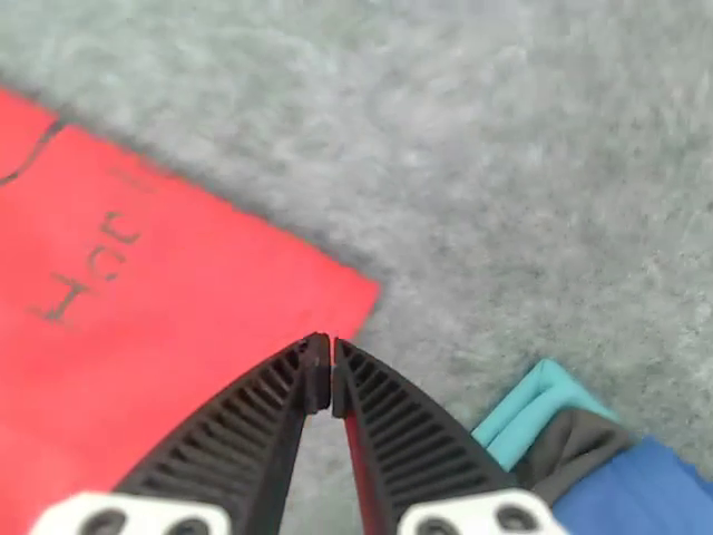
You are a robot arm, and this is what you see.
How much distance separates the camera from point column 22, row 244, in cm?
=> 16.9 centimetres
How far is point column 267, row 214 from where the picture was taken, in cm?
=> 17.9 centimetres
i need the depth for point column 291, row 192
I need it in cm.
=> 17.8 centimetres
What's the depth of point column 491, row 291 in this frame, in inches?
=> 7.7 inches
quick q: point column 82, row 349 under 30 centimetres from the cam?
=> yes
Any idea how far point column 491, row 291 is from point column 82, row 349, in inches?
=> 6.0 inches
